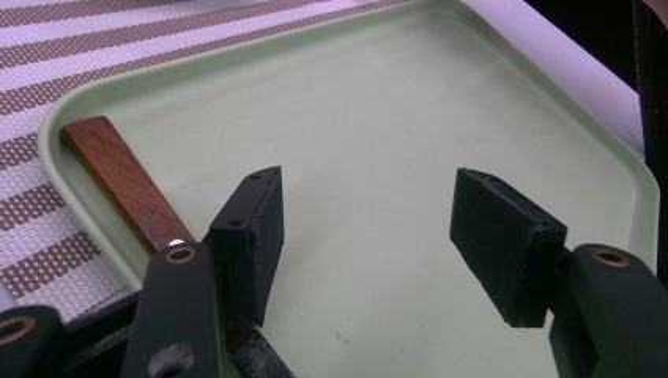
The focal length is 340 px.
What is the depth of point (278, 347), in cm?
12.3
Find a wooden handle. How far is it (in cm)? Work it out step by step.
Location: (122, 181)
Opposite edges: (109, 197), (144, 171)
Span in pixels = √((144 - 109)² + (197 - 171)²) = 44 px
Real span ≈ 1.4 cm
Depth = focal length · real span / span in pixels = 340 · 1.4 / 44 = 10.8 cm
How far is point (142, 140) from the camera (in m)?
0.143
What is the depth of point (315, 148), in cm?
17.9
